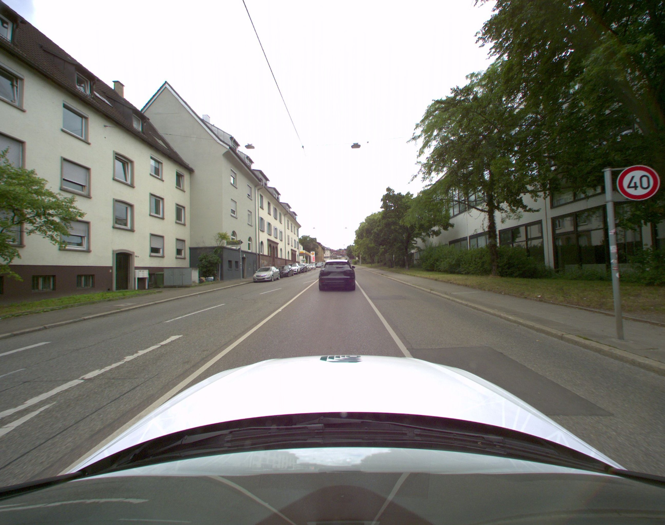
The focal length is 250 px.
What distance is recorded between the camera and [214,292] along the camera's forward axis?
49.8 ft

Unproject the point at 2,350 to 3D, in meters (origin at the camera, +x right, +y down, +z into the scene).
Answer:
(-6.90, 1.82, 5.13)

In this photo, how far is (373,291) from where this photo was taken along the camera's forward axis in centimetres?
1282

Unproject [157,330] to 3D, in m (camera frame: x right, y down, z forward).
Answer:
(-4.46, 1.69, 6.19)

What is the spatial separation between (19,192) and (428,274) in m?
21.4

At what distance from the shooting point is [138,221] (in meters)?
16.8

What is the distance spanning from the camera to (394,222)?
26481mm

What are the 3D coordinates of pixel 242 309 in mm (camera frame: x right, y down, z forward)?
(-3314, 1649, 8658)

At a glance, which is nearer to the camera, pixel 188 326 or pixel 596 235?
pixel 188 326

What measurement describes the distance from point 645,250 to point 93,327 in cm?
1715

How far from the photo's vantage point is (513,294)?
920cm

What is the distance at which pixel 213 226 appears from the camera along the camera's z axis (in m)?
22.3

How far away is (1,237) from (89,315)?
3208 millimetres

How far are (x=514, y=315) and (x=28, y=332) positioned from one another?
12565 mm

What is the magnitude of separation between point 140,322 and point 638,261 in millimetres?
15941

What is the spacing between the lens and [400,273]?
26400 mm

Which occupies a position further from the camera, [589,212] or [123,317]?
[589,212]

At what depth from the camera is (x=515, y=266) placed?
562 inches

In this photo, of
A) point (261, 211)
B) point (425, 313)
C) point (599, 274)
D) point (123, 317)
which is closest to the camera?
point (425, 313)

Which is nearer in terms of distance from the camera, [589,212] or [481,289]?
[481,289]

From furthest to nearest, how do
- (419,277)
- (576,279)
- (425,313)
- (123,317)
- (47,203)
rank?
1. (419,277)
2. (576,279)
3. (47,203)
4. (123,317)
5. (425,313)

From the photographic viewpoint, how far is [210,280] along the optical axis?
67.5 feet

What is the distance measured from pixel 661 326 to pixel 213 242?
2480 cm
